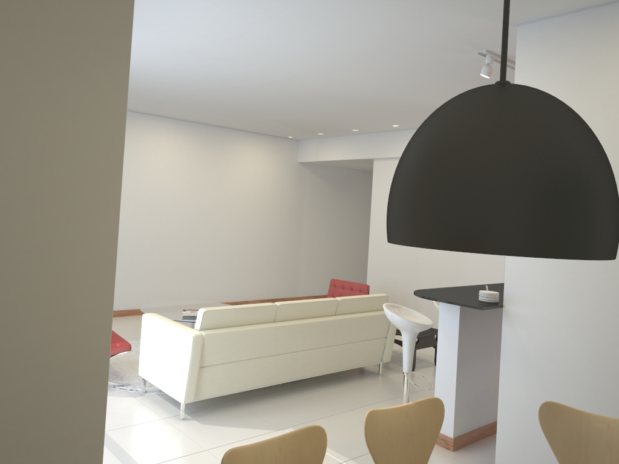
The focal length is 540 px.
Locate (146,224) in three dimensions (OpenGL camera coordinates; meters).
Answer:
(-2.60, 0.12, -8.55)

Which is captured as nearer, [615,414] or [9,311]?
[9,311]

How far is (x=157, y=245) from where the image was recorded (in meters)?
8.70

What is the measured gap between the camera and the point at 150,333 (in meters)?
4.95

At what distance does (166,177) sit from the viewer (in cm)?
870

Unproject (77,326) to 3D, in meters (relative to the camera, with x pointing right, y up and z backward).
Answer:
(-0.97, -0.40, -2.27)

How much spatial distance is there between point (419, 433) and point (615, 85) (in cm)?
238

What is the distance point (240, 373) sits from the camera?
15.7 ft

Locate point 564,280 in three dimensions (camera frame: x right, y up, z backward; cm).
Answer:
(164, -31, -347)

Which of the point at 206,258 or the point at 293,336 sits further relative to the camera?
the point at 206,258

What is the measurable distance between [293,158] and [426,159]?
9.21m

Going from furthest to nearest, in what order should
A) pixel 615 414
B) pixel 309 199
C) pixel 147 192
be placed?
pixel 309 199
pixel 147 192
pixel 615 414

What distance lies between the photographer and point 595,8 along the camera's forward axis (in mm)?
3325

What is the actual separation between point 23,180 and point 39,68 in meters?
0.45

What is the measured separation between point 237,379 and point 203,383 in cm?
34

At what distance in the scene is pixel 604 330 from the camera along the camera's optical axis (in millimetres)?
3290

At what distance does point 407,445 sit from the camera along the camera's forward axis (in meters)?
2.60

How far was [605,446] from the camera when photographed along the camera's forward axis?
8.62 feet

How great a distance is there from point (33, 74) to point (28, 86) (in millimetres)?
56

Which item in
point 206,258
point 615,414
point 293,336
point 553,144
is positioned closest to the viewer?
point 553,144

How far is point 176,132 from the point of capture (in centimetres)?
876

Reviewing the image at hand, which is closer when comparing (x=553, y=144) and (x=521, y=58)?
(x=553, y=144)

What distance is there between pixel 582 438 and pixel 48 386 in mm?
2465
